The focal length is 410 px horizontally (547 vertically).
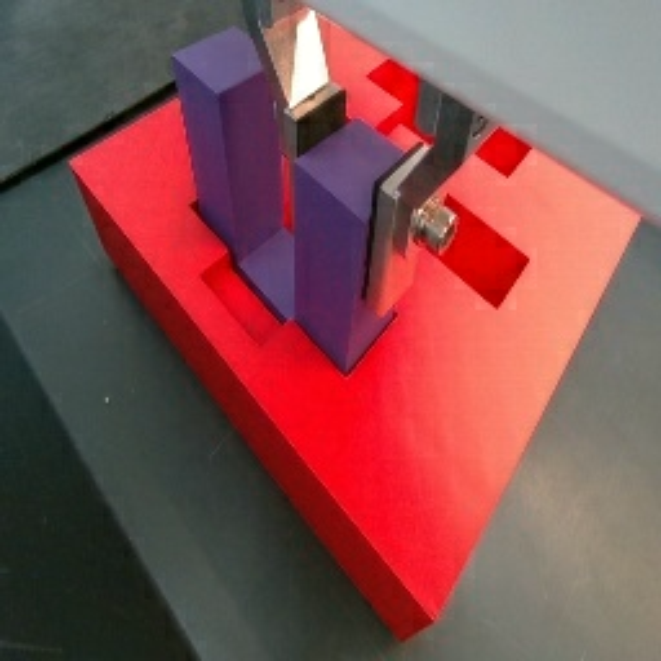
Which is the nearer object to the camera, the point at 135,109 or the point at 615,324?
the point at 615,324

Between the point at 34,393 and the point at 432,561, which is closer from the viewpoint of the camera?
the point at 432,561

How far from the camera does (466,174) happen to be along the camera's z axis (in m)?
0.220

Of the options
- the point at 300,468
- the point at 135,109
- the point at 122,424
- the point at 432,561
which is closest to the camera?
the point at 432,561

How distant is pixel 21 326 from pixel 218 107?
0.530 feet

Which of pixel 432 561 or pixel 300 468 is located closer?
pixel 432 561

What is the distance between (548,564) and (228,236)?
7.32 inches

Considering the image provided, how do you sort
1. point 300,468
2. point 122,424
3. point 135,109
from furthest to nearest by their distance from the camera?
1. point 135,109
2. point 122,424
3. point 300,468

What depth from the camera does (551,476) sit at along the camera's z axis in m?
0.201

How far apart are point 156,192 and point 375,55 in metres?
0.165

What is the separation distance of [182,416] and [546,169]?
22.3 cm

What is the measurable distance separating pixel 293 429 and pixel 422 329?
0.211 ft

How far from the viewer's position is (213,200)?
186mm

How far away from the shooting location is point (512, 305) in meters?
0.180

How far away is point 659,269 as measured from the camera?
271 millimetres

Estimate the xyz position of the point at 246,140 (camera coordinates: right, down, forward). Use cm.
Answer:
(-3.1, -5.9, 16.6)

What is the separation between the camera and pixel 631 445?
21.1cm

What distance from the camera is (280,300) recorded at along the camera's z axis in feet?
0.610

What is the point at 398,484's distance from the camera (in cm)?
14.1

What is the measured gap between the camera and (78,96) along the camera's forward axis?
290 mm

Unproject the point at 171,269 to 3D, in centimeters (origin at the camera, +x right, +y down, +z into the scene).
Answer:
(-6.7, -2.1, 17.9)

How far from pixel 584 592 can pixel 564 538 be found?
18mm

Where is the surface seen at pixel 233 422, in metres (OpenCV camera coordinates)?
(-0.043, 0.032, 0.197)
